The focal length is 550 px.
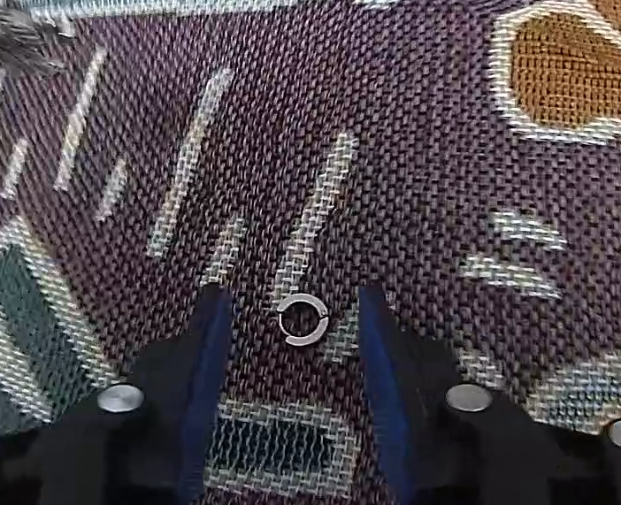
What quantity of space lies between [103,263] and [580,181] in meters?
0.136

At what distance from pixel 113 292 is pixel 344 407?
0.234ft

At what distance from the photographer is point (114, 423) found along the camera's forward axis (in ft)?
0.251

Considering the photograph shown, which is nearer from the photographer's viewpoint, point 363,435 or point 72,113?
point 363,435

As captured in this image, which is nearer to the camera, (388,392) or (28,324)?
(388,392)

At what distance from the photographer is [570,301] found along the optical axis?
127mm

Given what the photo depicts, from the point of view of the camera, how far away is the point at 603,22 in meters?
0.146

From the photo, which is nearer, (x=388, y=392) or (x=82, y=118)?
(x=388, y=392)

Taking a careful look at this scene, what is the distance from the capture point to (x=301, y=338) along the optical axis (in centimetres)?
13.4

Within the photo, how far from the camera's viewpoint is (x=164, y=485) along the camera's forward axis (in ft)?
0.229

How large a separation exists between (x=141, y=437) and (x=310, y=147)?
0.097 m

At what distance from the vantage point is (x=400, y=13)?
0.158 meters

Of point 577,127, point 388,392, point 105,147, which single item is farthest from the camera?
point 105,147

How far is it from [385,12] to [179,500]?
14.8 cm

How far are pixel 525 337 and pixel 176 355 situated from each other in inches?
3.26

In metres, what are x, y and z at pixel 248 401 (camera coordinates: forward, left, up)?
(0.134, 0.015, -0.038)

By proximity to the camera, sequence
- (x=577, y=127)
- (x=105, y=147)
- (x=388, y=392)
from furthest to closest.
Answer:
1. (x=105, y=147)
2. (x=577, y=127)
3. (x=388, y=392)

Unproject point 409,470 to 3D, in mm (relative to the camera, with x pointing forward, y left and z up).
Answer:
(74, -14, -32)

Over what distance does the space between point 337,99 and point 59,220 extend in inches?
3.69

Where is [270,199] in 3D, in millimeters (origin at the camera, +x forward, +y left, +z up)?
(148, 11, 14)

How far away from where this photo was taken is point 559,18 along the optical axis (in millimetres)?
149

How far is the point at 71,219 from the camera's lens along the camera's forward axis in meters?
0.158

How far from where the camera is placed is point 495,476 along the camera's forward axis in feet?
0.221
